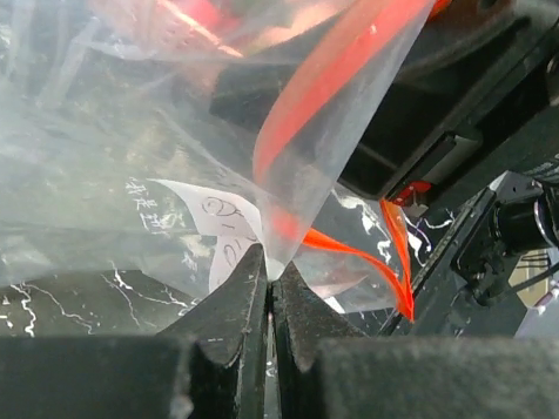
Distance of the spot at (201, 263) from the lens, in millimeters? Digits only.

366

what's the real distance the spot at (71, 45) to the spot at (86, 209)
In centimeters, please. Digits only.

13.5

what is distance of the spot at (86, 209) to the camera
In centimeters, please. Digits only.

34.7

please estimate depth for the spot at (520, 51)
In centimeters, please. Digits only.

11.7

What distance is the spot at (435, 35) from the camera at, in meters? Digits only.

0.132

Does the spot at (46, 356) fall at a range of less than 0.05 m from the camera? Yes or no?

Yes.

